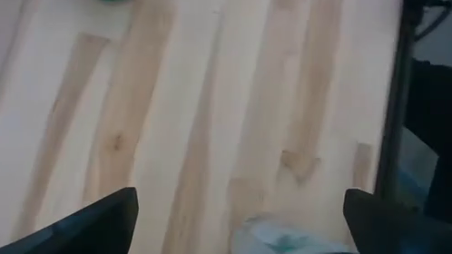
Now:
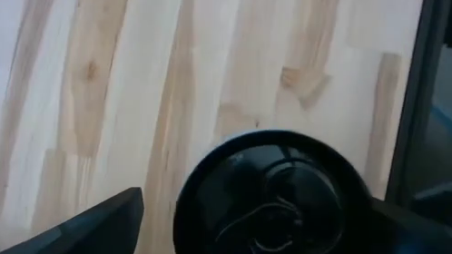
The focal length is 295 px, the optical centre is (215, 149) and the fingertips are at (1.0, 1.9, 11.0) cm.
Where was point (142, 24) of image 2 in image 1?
[167, 105]
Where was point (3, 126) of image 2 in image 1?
[30, 188]
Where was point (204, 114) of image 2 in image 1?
[217, 186]
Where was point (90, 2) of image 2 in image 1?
[121, 83]
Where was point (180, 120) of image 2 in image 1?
[196, 190]
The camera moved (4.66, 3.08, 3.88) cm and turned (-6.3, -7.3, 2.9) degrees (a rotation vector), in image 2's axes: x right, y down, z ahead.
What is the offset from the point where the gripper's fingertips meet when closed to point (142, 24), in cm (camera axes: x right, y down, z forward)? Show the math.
Same point in image 1: (167, 105)
Lens distortion: small
Without the rotation = (167, 105) rotated by (6.3, 7.3, -2.9) degrees = (201, 74)
Shift in x = 201 - 142 = 59 px
Pixels from centre = 201 - 215 = -14 px
Depth = (focal length · move right - pixels from centre · move ahead) / shift = (295 · 4.66 - (-14) · 3.88) / 59 = (1374.7 - (-54.32)) / 59 = 1429.02 / 59 = 24.2 cm
Right of the camera = (x - centre x) · depth / focal length = (142 - 215) · 24.2 / 295 = -6.0 cm
Down from the camera = (y - centre y) · depth / focal length = (24 - 149) · 24.2 / 295 = -10.3 cm
Offset = (right, down, depth) - fingertips = (-6.0, -10.3, 24.2) - (1.0, 1.9, 11.0) = (-7.0, -12.2, 13.2) cm
Would the fingertips close on that exact spot? no
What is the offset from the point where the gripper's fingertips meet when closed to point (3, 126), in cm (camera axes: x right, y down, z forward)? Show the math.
Same point in image 1: (30, 188)
Lens distortion: small
Without the rotation = (30, 188) rotated by (6.3, 7.3, -2.9) degrees = (81, 162)
Shift in x = 81 - 3 = 78 px
Pixels from centre = 81 - 215 = -134 px
Depth = (focal length · move right - pixels from centre · move ahead) / shift = (295 · 4.66 - (-134) · 3.88) / 78 = (1374.7 - (-519.92)) / 78 = 1894.62 / 78 = 24.3 cm
Right of the camera ≈ -17.7 cm
Down from the camera ≈ -1.9 cm
Offset = (right, down, depth) - fingertips = (-17.7, -1.9, 24.3) - (1.0, 1.9, 11.0) = (-18.7, -3.8, 13.3) cm
Would the fingertips close on that exact spot? no
